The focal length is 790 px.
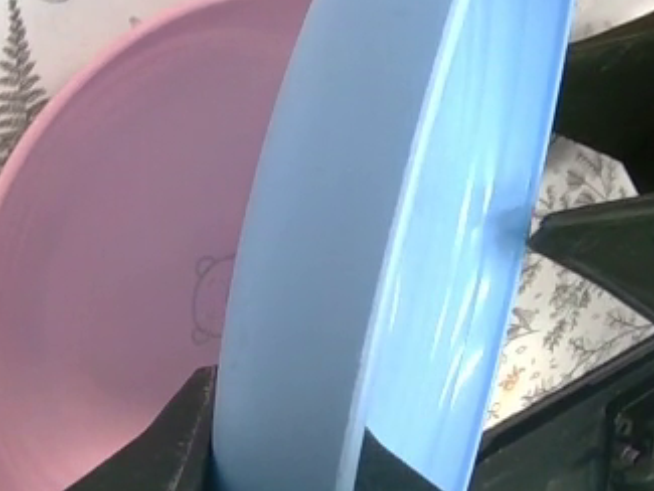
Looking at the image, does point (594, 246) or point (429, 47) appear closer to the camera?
point (429, 47)

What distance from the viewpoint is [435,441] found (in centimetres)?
22.8

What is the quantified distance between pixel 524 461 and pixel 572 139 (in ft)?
0.59

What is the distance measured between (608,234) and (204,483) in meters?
0.18

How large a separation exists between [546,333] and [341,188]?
337 millimetres

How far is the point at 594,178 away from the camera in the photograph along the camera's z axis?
1.275 feet

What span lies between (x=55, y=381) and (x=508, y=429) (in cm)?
25.4

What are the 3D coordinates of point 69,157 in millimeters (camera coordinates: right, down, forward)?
(-69, -23, 208)

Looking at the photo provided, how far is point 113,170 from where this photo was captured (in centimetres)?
22.1

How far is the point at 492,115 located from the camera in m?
0.23

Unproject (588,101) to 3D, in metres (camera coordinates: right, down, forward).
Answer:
(0.103, -0.056, 0.322)

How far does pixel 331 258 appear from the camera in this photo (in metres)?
0.08

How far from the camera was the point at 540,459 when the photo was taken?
0.43 meters

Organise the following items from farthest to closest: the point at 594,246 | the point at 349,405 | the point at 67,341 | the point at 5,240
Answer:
1. the point at 594,246
2. the point at 67,341
3. the point at 5,240
4. the point at 349,405

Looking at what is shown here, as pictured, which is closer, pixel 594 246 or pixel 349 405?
pixel 349 405

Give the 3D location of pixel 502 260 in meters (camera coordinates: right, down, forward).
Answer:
(0.055, 0.005, 0.253)

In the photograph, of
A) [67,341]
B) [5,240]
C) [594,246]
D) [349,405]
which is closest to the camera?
[349,405]

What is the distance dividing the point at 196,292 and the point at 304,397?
174 millimetres

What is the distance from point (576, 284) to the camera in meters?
0.40

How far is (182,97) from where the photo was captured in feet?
0.76

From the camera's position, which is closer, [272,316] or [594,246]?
[272,316]

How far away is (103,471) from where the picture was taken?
0.302ft

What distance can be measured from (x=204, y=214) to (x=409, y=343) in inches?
2.99
